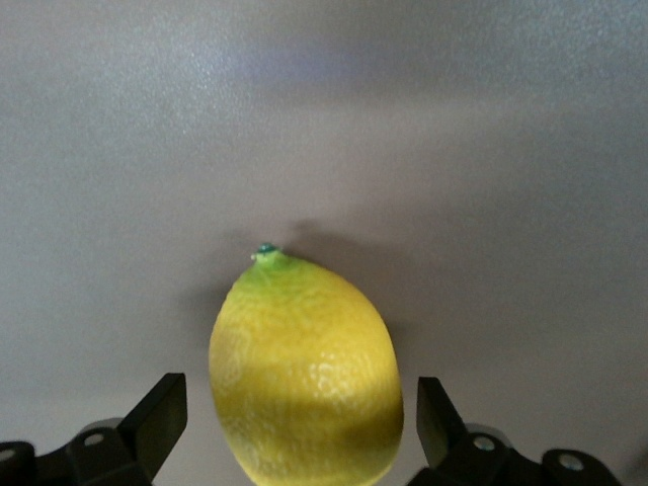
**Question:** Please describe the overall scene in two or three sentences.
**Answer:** A yellow lemon with a green stem end rests on a smooth, plain grey surface. The black jaws of a gripper are visible on either side of it at the bottom of the view. Soft shadows fall on the surface around the fruit, and a faint sheen appears towards the top.

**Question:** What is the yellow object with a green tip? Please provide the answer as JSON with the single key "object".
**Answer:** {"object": "lemon"}

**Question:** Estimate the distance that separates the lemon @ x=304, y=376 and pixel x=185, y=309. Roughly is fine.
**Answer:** 3 inches

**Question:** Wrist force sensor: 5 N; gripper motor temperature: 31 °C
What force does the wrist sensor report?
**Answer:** The reported force is 5 N.

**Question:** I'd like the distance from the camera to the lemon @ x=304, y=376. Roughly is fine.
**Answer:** 4 inches

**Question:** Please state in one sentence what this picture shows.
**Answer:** The picture shows a lemon on a plain grey surface, positioned between the two black jaws of a gripper.

